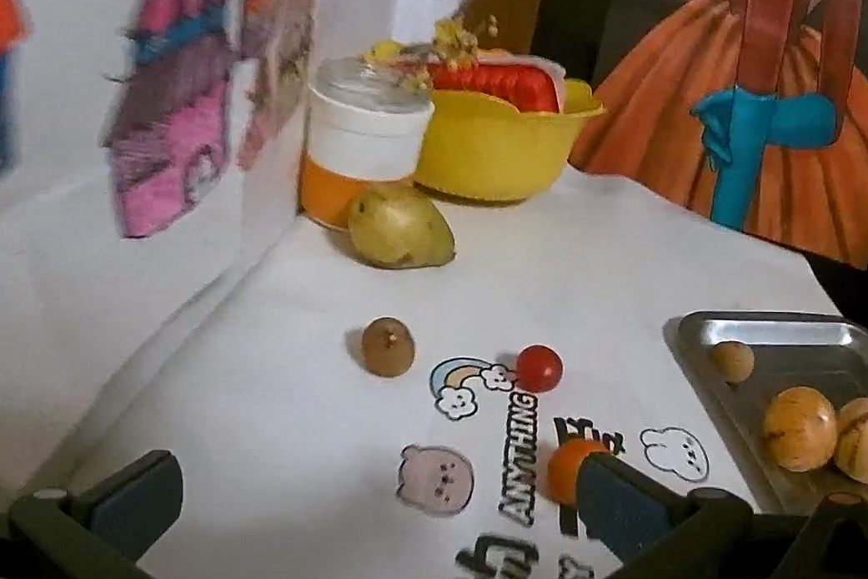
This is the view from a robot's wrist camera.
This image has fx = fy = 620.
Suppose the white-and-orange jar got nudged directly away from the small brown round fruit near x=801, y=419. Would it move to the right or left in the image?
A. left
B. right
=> A
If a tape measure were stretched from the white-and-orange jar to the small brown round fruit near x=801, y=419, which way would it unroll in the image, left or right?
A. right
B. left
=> A
